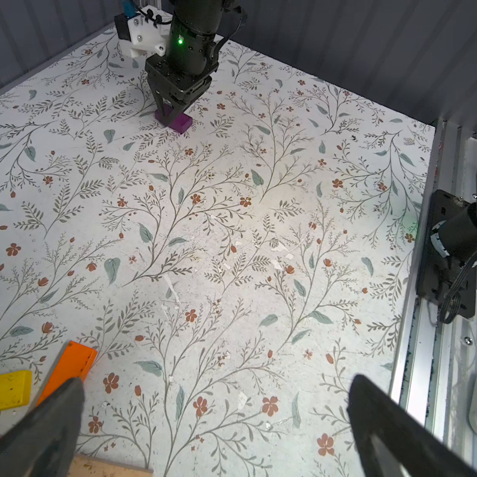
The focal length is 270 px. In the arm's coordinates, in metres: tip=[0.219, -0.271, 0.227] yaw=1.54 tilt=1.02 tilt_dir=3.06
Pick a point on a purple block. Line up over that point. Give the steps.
Purple block: at (183, 120)
Where the gripper would land: (197, 404)
Gap right in the image ≈ -0.034 m
Gap up in the image ≈ 0.384 m
Image right, in the arm's axes = (cos(yaw), sin(yaw)) = (cos(1.54), sin(1.54)) = (0.031, 1.000)
Image up, in the arm's axes = (-sin(yaw), cos(yaw)) = (-1.000, 0.031)
Move = gap right × image right + gap up × image up = -0.034 × (0.031, 1.000) + 0.384 × (-1.000, 0.031) = (-0.385, -0.022) m
Goal = tip + move = (0.219, -0.271) + (-0.385, -0.022) = (-0.166, -0.293) m
Distance to move = √((-0.385)² + (-0.022)²) = 0.386 m
Lined up before the move (within 0.02 m)? 0.386 ≥ 0.02, so no
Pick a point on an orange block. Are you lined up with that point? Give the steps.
Orange block: at (77, 358)
Where the gripper would land: (197, 404)
Gap right in the image ≈ -0.122 m
Gap up in the image ≈ 0.037 m
Image right, in the arm's axes = (cos(yaw), sin(yaw)) = (cos(1.54), sin(1.54)) = (0.031, 1.000)
Image up, in the arm's axes = (-sin(yaw), cos(yaw)) = (-1.000, 0.031)
Move = gap right × image right + gap up × image up = -0.122 × (0.031, 1.000) + 0.037 × (-1.000, 0.031) = (-0.041, -0.121) m
Goal = tip + move = (0.219, -0.271) + (-0.041, -0.121) = (0.178, -0.392) m
Distance to move = √((-0.041)² + (-0.121)²) = 0.128 m
Lined up (within 0.02 m)? 0.128 ≥ 0.02, so no
